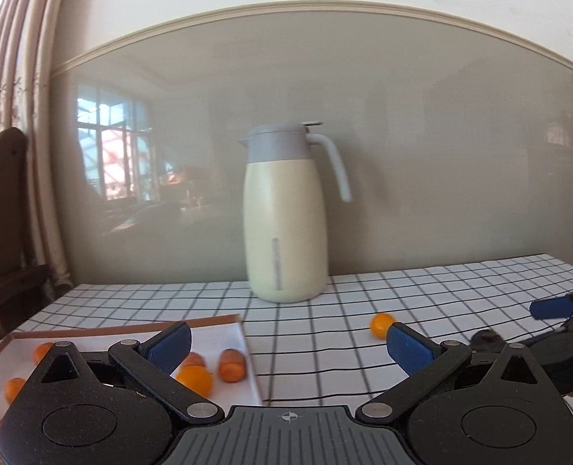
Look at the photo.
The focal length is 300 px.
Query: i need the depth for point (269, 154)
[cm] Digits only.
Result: 42.7
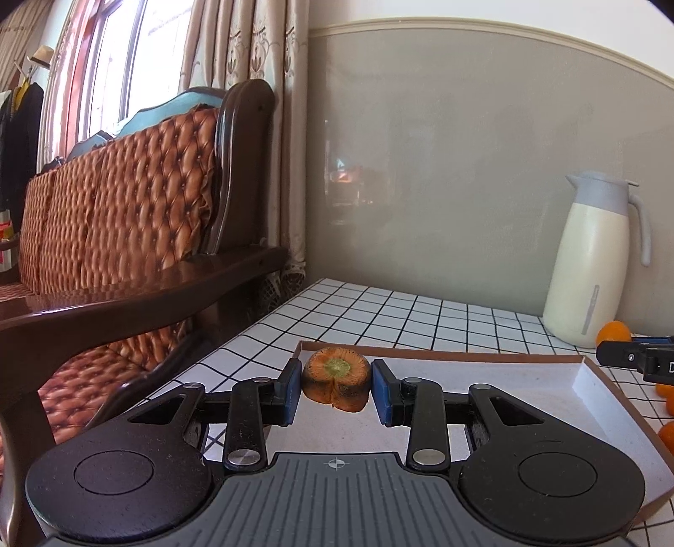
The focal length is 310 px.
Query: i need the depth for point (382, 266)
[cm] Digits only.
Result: 63.4
